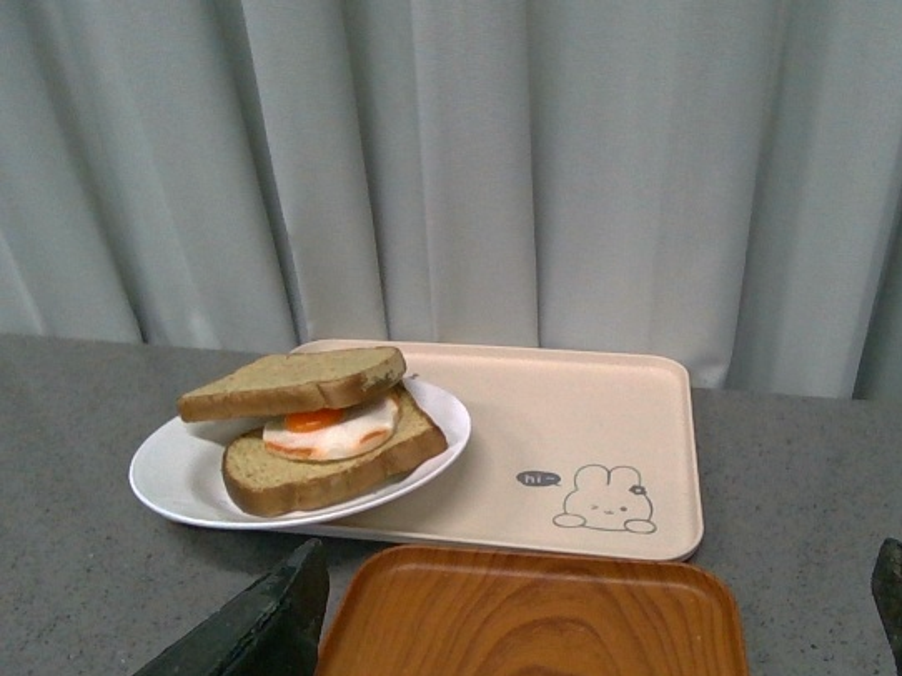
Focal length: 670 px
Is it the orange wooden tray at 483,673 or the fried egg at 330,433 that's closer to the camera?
The orange wooden tray
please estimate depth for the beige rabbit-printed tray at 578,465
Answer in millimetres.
About 493mm
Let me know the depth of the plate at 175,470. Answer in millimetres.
About 449mm
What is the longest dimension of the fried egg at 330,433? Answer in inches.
About 3.3in
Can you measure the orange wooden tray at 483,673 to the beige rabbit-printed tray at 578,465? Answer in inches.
About 7.4in
